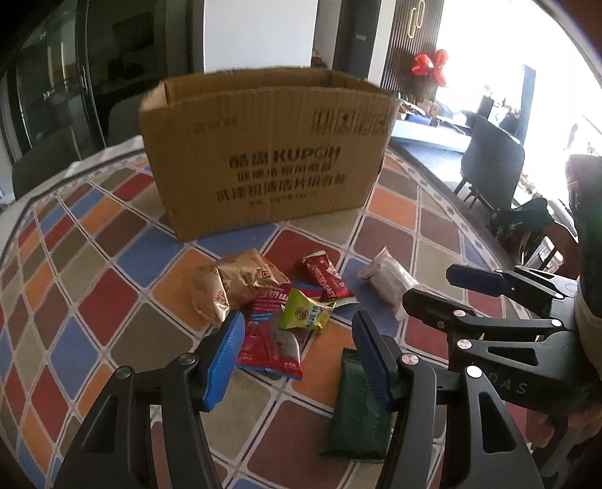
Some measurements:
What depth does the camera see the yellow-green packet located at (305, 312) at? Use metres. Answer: about 0.16 m
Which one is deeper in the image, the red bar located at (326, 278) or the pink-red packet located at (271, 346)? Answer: the red bar
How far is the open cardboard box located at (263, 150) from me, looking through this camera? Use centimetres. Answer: about 18 cm
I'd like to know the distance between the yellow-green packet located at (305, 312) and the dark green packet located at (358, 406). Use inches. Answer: about 3 in
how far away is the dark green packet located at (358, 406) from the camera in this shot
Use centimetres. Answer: about 14 cm
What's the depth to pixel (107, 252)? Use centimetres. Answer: about 21 cm
